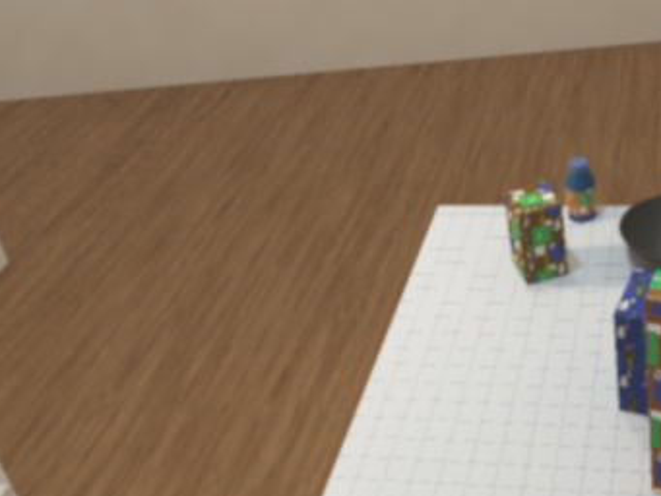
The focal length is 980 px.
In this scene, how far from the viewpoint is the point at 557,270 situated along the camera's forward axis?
4.812ft

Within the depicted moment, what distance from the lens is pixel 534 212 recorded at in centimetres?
140.4

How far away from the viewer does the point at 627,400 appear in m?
1.21

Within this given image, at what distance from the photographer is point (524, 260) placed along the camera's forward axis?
1447 millimetres

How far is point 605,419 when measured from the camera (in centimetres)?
121.6

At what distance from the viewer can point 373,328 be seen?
2.95 m

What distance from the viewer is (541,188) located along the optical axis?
1451mm
